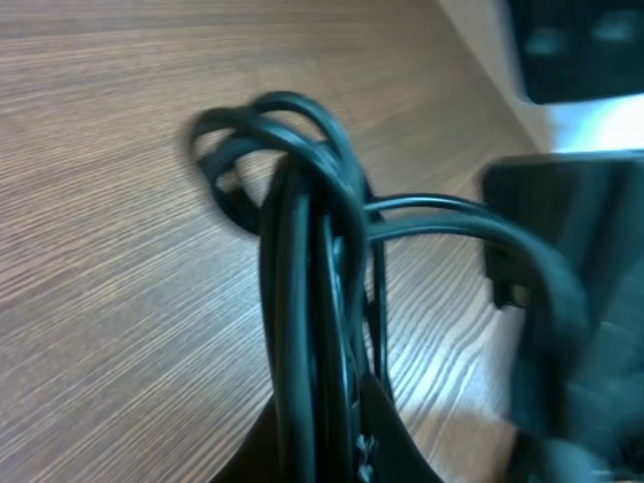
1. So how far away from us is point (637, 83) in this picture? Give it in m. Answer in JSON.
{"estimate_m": 0.119}
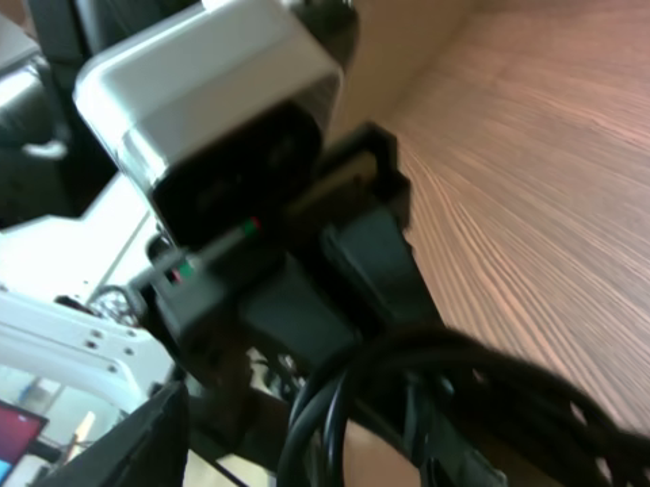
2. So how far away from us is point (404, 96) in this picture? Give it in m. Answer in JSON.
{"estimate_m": 0.785}
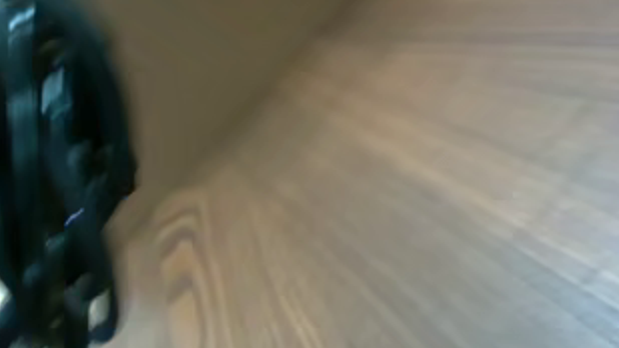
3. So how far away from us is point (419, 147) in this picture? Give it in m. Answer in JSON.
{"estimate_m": 0.541}
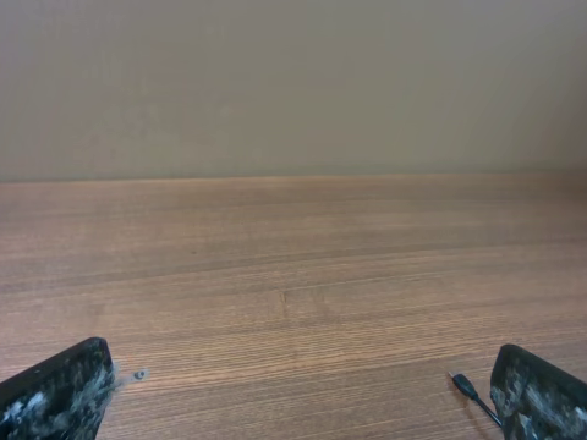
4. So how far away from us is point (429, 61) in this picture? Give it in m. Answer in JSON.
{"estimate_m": 0.597}
